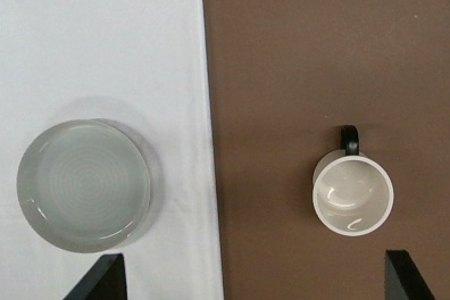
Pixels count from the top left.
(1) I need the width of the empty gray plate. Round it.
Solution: 18 centimeters
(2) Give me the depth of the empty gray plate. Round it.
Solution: 60 centimeters
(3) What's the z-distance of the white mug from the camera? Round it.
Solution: 59 centimeters
